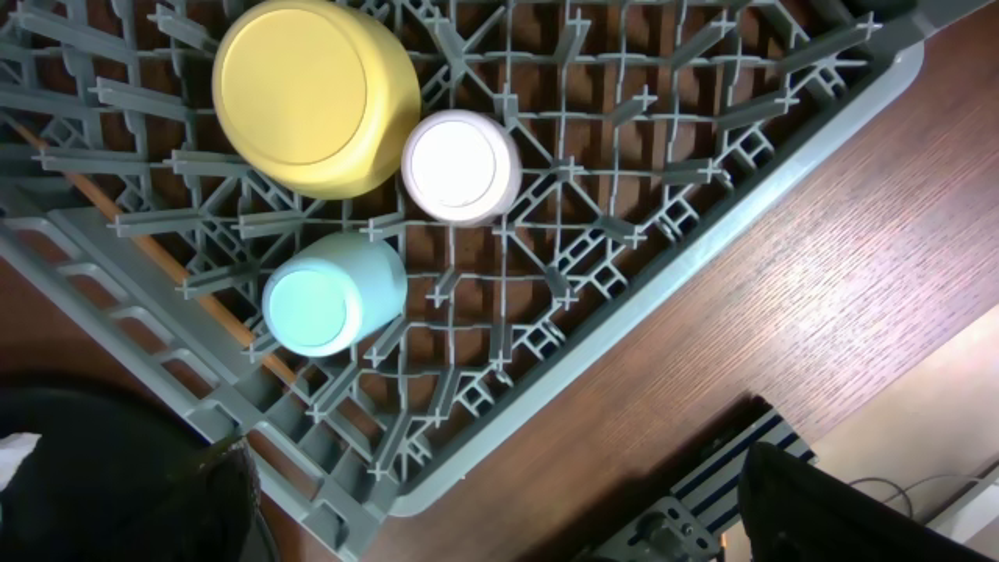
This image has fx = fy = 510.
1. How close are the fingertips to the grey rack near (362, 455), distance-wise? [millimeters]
336
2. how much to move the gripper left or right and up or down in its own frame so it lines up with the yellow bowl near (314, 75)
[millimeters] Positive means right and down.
(-99, -58)
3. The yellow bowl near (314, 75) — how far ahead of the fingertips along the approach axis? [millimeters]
220
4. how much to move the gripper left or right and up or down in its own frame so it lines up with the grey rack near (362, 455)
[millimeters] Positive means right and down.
(-105, 219)
